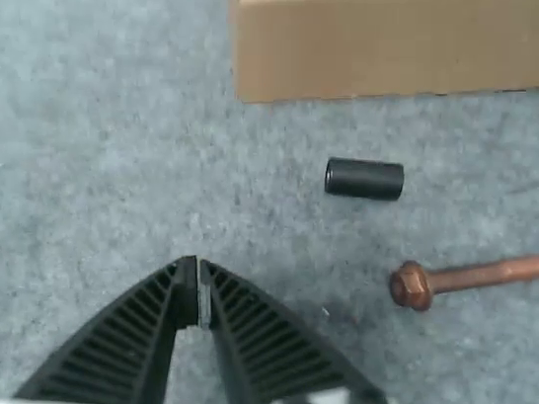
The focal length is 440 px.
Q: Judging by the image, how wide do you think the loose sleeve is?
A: 18 mm.
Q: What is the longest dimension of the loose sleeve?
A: 36 mm.
